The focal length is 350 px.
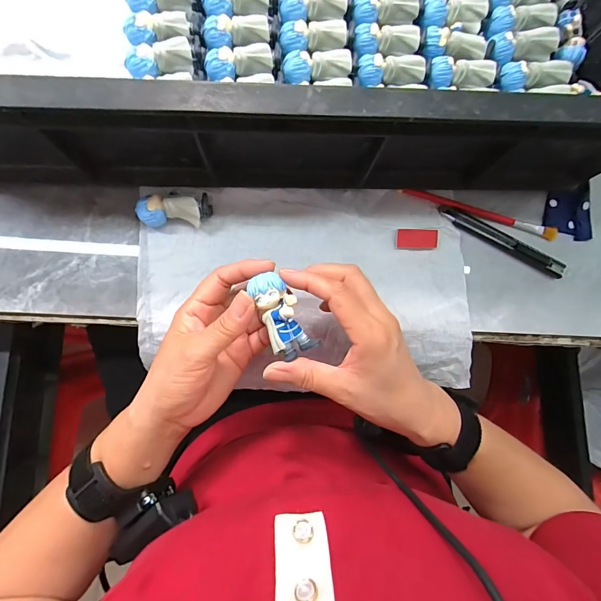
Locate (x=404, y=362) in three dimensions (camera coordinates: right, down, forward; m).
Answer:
(0.070, 0.042, 0.238)

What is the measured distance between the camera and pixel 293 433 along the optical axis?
32.0 cm

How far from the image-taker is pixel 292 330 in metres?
0.238

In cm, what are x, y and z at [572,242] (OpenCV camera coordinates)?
(25.9, -5.5, 33.3)

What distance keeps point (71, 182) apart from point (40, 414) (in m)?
0.357

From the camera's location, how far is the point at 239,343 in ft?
0.902

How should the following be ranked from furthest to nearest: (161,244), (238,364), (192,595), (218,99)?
1. (161,244)
2. (238,364)
3. (218,99)
4. (192,595)

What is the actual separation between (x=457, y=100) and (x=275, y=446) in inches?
11.67

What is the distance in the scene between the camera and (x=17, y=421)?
0.467 metres

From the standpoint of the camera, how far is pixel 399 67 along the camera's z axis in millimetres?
291

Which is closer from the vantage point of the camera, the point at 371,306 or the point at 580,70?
the point at 371,306

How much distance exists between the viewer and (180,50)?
27.5 centimetres

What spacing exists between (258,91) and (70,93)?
0.107 metres

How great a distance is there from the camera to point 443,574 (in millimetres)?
177

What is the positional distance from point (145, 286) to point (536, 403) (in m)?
0.559

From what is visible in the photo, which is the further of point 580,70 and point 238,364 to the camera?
point 580,70

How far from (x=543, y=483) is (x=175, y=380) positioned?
0.284 meters

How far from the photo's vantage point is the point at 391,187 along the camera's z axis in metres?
0.325

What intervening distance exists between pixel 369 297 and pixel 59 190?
28.2 cm

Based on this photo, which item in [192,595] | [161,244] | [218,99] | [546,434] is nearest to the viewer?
[192,595]

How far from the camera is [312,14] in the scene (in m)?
0.296

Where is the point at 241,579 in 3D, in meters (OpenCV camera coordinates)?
(-0.031, 0.145, 0.183)
